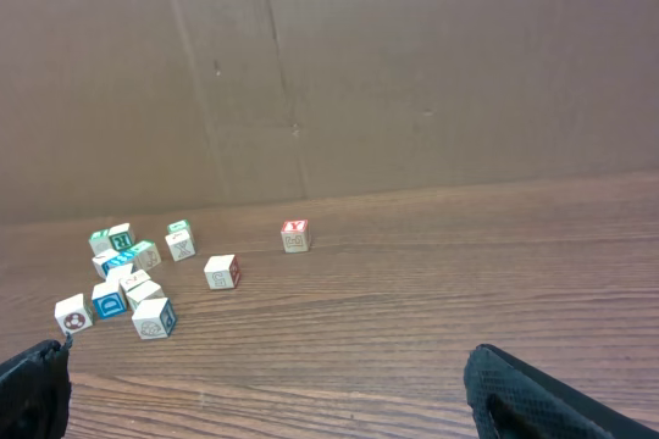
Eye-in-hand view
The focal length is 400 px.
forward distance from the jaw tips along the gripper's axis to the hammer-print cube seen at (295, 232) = 37.1 centimeters
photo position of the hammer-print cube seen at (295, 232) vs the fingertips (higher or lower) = higher
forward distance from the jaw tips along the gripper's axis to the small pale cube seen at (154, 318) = 24.4 centimeters
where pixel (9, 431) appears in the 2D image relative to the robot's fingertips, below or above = below
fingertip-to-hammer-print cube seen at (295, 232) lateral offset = right: 2.1 centimeters
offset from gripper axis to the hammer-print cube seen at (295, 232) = right: 2.1 centimeters, then down: 15.0 centimeters
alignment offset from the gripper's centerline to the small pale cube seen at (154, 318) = left: 12.4 centimeters, then down: 18.4 centimeters
